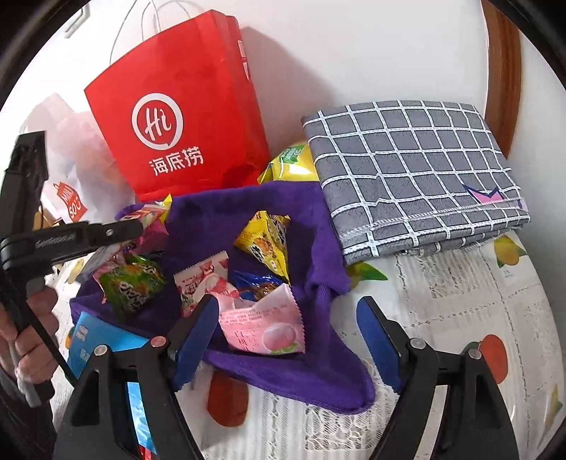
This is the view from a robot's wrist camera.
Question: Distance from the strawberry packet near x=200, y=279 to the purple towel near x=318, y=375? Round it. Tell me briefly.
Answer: That's roughly 6 inches.

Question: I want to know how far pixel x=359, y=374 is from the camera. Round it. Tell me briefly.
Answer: Its depth is about 5 inches.

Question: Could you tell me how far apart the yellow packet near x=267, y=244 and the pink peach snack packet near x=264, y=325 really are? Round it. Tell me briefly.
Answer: approx 3 inches

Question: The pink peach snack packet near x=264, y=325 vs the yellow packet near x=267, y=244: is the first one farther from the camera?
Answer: no

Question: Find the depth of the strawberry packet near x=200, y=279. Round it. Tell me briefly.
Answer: It's roughly 8 inches from the lens.

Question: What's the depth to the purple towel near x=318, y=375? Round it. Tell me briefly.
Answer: It's roughly 5 inches from the lens.

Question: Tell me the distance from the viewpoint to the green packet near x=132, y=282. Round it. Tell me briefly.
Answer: It's about 7 inches away.

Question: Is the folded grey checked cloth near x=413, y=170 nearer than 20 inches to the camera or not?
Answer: yes

